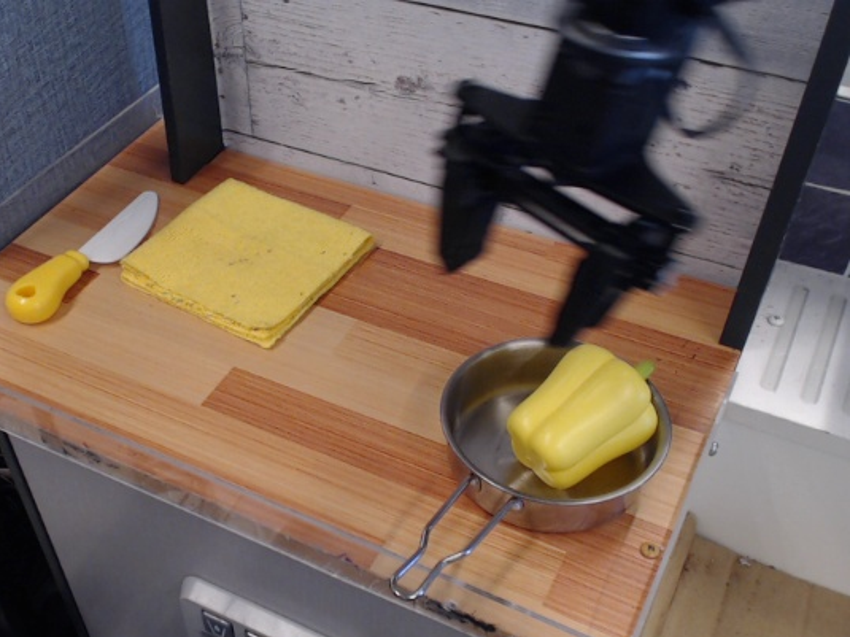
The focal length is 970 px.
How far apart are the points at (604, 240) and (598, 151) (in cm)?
3.0
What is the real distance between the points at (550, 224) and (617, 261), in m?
0.03
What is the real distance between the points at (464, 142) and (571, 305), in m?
0.07
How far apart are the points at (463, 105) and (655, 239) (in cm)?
8.4
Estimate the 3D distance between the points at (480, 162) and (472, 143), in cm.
0.8
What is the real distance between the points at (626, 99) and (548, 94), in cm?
2.5
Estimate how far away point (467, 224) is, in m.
0.37
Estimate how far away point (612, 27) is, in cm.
29.4
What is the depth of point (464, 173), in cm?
35.5
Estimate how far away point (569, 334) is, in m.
0.35
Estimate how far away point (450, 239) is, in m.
0.38
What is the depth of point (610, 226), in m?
0.34
